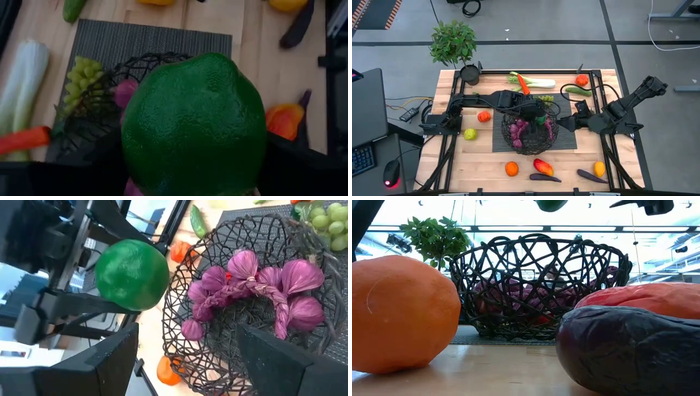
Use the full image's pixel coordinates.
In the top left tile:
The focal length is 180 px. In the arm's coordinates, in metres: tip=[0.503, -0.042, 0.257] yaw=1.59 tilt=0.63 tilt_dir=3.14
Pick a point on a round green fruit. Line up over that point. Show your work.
Round green fruit: at (193, 122)
Going straight down, the gripper lands at: (191, 130)
Offset right in the image ≈ -0.004 m
Offset up in the image ≈ -0.002 m
Image right, in the arm's axes = (cos(yaw), sin(yaw)) = (cos(1.59), sin(1.59)) = (-0.019, 1.000)
Image up, in the arm's axes = (-sin(yaw), cos(yaw)) = (-1.000, -0.019)
Move = offset right · image right + offset up · image up = -0.004 · (-0.019, 1.000) + (-0.002) · (-1.000, -0.019) = (0.002, -0.004) m
Target = tip + move = (0.503, -0.042) + (0.002, -0.004) = (0.505, -0.046) m
Distance to move = √(0.002² + (-0.004)²) = 0.004 m
Lined up before moving (within 0.02 m)? 0.004 < 0.02, so yes
